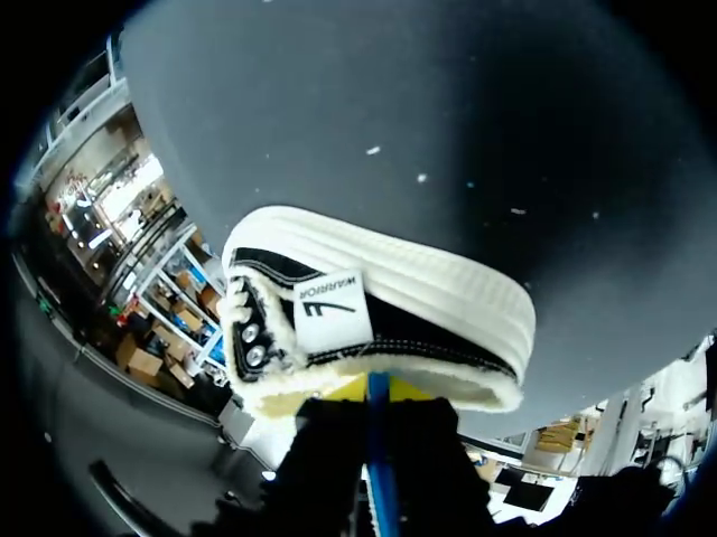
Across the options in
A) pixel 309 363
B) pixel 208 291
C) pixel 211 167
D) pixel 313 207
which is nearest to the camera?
pixel 309 363

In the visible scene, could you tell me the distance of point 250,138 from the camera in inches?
4.22

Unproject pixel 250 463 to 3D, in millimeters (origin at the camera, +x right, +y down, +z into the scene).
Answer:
(-2261, 3265, 2948)

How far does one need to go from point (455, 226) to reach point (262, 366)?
107 millimetres

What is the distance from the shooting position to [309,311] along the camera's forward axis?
104mm

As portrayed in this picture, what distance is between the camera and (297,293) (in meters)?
0.110

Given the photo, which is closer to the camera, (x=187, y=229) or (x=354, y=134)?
(x=354, y=134)

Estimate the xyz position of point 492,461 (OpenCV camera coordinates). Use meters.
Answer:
(0.858, 1.263, 1.178)

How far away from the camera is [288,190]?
131 mm

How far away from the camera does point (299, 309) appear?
0.106 m

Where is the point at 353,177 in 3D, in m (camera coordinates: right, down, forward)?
(-0.009, -0.050, 0.099)

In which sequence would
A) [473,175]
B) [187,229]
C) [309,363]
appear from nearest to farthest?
1. [473,175]
2. [309,363]
3. [187,229]

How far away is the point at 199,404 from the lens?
127.57 inches

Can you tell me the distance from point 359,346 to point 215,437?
538.0 centimetres

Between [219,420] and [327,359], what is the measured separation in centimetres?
533.3

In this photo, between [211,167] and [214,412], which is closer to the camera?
[211,167]

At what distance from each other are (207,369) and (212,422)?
1.420 metres

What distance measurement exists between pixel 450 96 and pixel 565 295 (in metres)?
0.094

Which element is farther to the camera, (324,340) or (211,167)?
(211,167)

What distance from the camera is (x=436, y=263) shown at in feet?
0.323

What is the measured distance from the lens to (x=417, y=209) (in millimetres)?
96

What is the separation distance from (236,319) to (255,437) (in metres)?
4.637

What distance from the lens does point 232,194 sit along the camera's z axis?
17.5 cm
